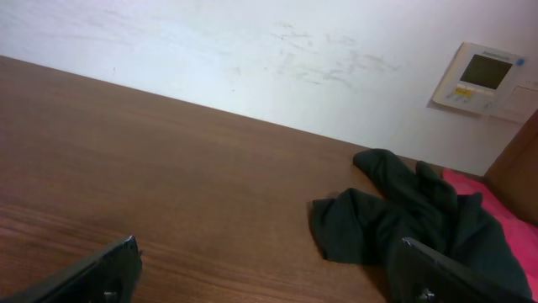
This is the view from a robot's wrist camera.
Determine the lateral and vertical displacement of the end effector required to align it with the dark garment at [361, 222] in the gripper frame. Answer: 12.7cm to the right; 16.9cm down
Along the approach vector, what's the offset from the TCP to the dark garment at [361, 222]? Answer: About 22.3cm
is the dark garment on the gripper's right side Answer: Yes
